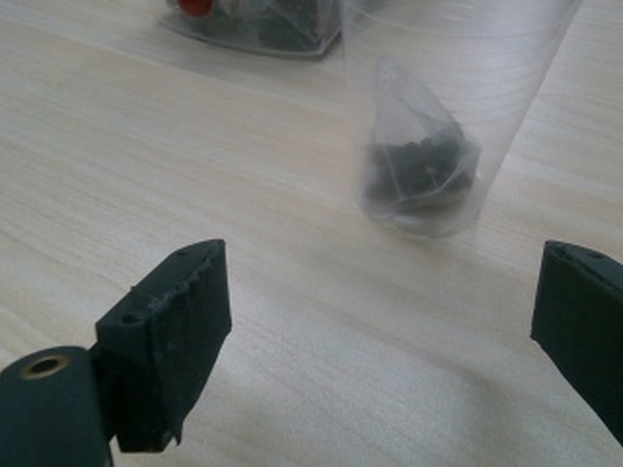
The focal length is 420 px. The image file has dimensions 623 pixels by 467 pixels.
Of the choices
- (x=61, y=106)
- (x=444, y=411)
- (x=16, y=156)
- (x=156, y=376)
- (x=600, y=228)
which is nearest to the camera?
(x=156, y=376)

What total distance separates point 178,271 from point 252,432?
0.055 meters

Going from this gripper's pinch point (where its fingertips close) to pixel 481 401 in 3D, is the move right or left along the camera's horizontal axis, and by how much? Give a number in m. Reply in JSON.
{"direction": "right", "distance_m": 0.029}

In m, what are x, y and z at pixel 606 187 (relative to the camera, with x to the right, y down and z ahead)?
(0.117, -0.018, 0.159)

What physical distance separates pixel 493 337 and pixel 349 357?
0.044 metres

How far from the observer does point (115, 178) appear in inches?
6.97

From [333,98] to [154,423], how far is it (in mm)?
174

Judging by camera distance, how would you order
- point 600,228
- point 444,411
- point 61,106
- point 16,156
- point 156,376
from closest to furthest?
1. point 156,376
2. point 444,411
3. point 600,228
4. point 16,156
5. point 61,106

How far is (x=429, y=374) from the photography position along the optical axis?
117 millimetres

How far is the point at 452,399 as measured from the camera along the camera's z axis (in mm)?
112

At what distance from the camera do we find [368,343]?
4.88 inches

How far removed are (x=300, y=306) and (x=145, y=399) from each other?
0.232 feet

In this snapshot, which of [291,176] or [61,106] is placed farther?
[61,106]

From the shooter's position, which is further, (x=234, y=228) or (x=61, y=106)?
(x=61, y=106)

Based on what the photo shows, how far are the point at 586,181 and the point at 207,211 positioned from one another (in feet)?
0.493

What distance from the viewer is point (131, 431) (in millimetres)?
68

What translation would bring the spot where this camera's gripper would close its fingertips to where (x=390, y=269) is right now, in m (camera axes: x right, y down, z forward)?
(0.010, 0.006, 0.029)

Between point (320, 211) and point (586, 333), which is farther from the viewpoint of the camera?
point (320, 211)

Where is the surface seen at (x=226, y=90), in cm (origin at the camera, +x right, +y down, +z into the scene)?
(-4.2, -7.2, 21.6)

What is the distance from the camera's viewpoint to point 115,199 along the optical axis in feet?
0.553

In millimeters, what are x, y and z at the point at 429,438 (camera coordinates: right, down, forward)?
(30, 53, 106)

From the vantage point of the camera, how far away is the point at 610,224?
0.147 meters

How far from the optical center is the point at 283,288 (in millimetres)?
138

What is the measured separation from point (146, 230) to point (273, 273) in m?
0.051

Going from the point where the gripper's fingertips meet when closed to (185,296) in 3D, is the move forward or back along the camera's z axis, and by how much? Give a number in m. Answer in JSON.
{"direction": "back", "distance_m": 0.036}

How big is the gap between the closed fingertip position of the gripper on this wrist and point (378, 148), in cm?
3.7

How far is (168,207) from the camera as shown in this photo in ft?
0.540
